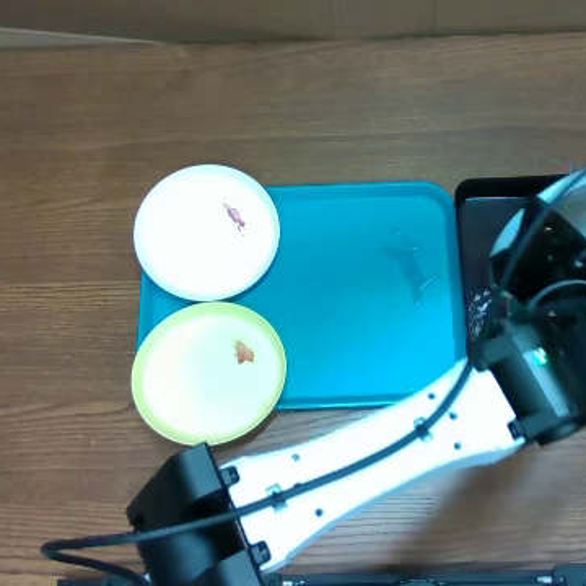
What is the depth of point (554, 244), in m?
0.566
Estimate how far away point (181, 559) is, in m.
0.453
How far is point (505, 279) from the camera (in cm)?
59.2
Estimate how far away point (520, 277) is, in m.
0.592
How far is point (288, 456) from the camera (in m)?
0.431
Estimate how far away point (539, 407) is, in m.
0.458
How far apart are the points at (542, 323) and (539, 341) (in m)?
0.015
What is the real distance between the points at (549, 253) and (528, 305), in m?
0.045
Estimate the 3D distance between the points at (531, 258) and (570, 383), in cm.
13.7
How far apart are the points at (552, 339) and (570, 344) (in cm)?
3.7
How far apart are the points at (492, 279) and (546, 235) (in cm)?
5.5
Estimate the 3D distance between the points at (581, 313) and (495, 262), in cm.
8.1
